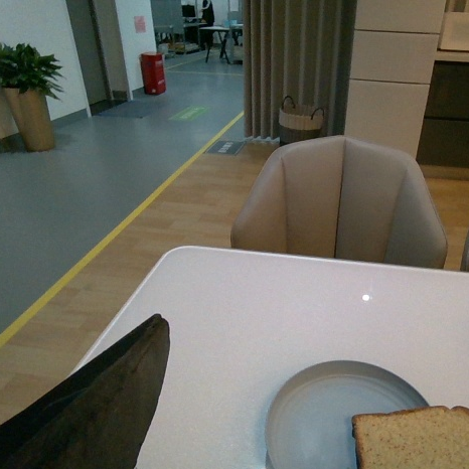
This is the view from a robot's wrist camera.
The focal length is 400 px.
In image coordinates, the gripper lies on the following side of the bread at (435, 443): left.
Left/right direction to push the bread at (435, 443) to the plate at (308, 432): left.
